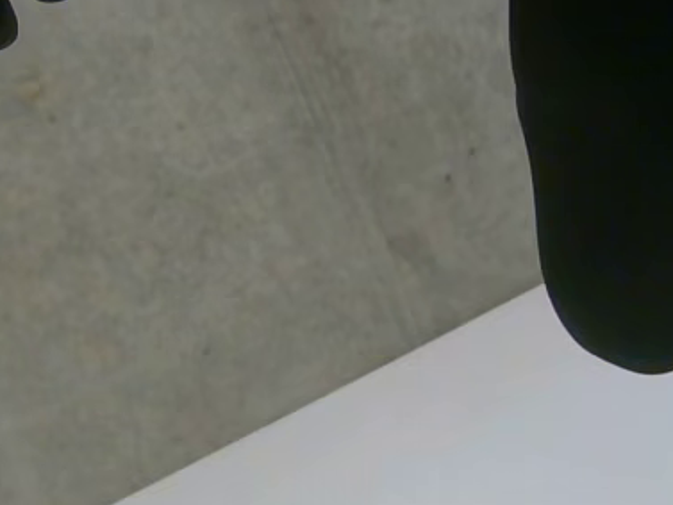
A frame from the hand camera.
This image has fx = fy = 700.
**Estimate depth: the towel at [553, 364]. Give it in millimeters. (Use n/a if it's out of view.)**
n/a

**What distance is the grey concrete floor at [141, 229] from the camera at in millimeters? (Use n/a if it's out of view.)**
681 millimetres

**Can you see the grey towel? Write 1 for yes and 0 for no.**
0

